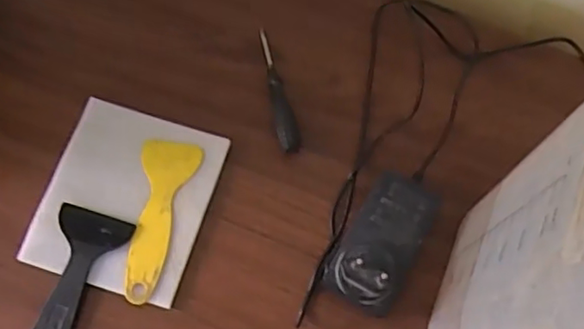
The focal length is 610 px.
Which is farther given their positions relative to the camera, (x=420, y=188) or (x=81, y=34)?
(x=81, y=34)

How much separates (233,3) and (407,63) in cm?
15.6

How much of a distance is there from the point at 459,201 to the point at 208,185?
197mm

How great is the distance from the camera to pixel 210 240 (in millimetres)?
465

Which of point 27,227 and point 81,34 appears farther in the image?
point 81,34

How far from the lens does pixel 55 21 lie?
512 millimetres

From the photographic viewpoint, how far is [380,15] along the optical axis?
0.51 meters

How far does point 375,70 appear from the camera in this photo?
1.638ft

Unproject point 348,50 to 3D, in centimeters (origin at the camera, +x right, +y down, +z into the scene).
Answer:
(4.7, -9.5, 51.0)

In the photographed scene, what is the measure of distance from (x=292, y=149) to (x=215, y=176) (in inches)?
2.51

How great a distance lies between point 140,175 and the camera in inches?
18.54

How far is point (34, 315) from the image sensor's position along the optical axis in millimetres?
441

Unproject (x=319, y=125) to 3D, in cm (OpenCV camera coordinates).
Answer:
(2.2, -3.2, 49.3)

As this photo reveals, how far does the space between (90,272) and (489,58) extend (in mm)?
355

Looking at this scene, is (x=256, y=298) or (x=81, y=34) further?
(x=81, y=34)

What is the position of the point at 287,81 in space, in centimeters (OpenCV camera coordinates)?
(-0.4, -6.8, 50.2)

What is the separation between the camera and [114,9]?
520 millimetres

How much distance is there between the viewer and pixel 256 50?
508 millimetres

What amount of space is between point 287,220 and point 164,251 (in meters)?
0.10

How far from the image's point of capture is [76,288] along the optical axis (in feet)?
1.47

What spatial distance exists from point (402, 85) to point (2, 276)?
0.34 metres
